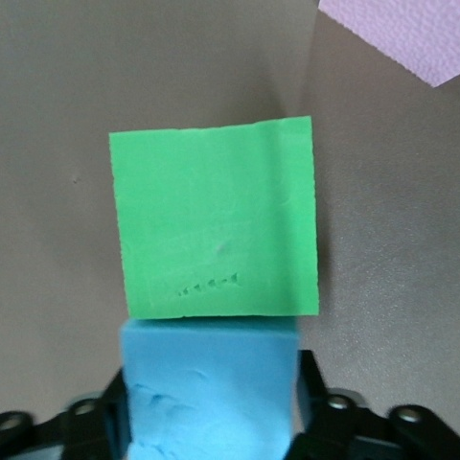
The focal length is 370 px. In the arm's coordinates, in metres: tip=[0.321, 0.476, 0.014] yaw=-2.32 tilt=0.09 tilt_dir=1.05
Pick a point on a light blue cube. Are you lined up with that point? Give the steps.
Light blue cube: pixel (210, 387)
Where the gripper would land: (221, 366)
Offset right in the image ≈ 0.003 m
Offset up in the image ≈ 0.015 m (as if seen from straight overhead; perspective puts the point's pixel below the landing spot)
Image right, in the arm's axes = (cos(yaw), sin(yaw)) = (cos(-2.32), sin(-2.32)) = (-0.681, -0.732)
Image up, in the arm's axes = (-sin(yaw), cos(yaw)) = (0.732, -0.681)
Move = offset right × image right + offset up × image up = 0.003 × (-0.681, -0.732) + 0.015 × (0.732, -0.681) = (0.009, -0.012) m
Target = tip + move = (0.321, 0.476) + (0.009, -0.012) = (0.330, 0.464) m
Distance to move = √(0.009² + (-0.012)²) = 0.015 m
Lined up (within 0.02 m)? 0.015 < 0.02, so yes
